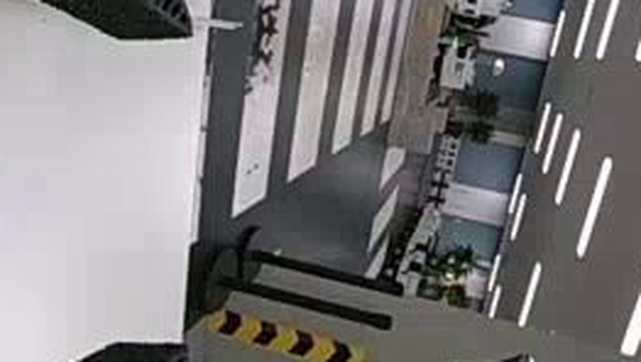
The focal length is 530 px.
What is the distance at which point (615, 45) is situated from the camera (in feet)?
22.714

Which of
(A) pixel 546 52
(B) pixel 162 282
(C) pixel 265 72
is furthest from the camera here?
(A) pixel 546 52

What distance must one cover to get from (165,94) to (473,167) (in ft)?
49.258

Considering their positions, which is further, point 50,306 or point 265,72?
point 265,72

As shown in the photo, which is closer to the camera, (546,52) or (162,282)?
(162,282)

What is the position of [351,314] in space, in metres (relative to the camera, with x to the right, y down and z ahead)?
(0.148, 0.618, 2.446)

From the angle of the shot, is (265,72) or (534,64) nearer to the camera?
(265,72)

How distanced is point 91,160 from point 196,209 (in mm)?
1886

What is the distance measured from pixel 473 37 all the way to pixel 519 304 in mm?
4906

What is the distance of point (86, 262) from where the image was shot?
0.527 metres

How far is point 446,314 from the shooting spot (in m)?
3.046

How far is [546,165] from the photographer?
1009.1 centimetres

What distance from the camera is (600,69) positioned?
24.543 feet

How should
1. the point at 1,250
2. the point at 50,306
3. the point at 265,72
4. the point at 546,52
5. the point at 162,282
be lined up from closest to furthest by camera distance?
the point at 1,250 → the point at 50,306 → the point at 162,282 → the point at 265,72 → the point at 546,52

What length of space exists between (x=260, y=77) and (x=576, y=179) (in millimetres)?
6195

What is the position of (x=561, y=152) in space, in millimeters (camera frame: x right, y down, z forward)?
(4277, -504, 8959)

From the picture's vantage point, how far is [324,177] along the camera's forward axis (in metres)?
4.230

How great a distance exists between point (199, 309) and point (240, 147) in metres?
0.794

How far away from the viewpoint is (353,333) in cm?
275.7

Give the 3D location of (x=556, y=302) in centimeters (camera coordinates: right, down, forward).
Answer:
(319.0, 164.2, 679.1)

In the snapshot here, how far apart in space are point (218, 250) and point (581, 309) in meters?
4.571

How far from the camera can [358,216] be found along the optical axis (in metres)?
6.010

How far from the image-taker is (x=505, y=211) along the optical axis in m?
14.679
